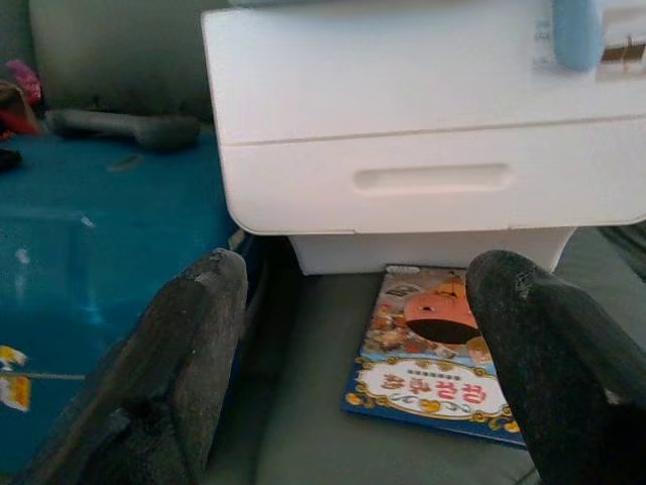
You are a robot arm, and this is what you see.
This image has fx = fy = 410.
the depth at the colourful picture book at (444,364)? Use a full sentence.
In this image, the depth of the colourful picture book at (444,364) is roughly 34.6 cm.
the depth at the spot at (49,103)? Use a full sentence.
In this image, the depth of the spot at (49,103) is roughly 77.9 cm.
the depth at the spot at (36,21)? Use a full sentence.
In this image, the depth of the spot at (36,21) is roughly 75.2 cm.
